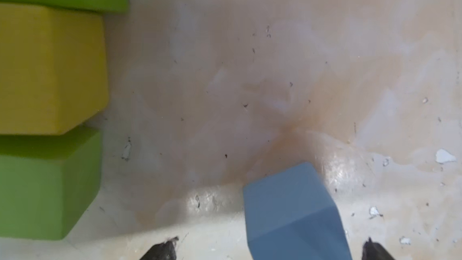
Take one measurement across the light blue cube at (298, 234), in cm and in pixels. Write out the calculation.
True size ≈ 3.0 cm
Endpoints: (250, 253), (340, 218)
Size in pixels = √((340 - 250)² + (253 - 218)²) = 97 px
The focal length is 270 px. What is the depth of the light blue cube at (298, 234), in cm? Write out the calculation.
Depth = focal length · true size / size in pixels = 270 · 3.0 / 97 = 8.4 cm
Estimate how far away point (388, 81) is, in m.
0.108
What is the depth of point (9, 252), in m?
0.103
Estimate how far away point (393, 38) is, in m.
0.104
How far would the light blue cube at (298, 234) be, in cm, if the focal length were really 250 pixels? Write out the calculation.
Depth = focal length · true size / size in pixels = 250 · 3.0 / 97 = 7.7 cm
